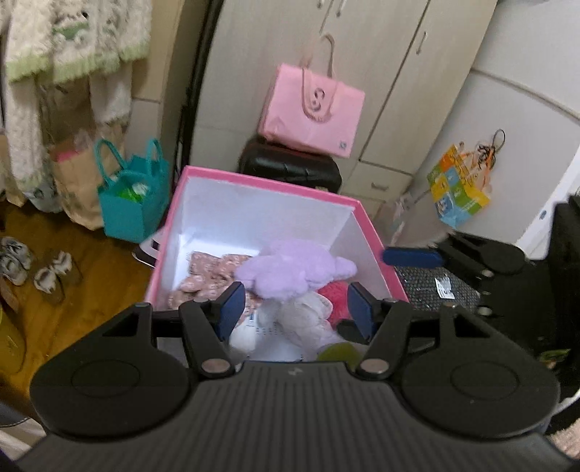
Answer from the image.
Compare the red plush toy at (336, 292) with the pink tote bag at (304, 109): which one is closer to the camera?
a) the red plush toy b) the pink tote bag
a) the red plush toy
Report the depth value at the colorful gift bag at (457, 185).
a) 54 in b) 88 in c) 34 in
c) 34 in
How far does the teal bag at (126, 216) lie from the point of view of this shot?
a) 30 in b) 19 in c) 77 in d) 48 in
a) 30 in
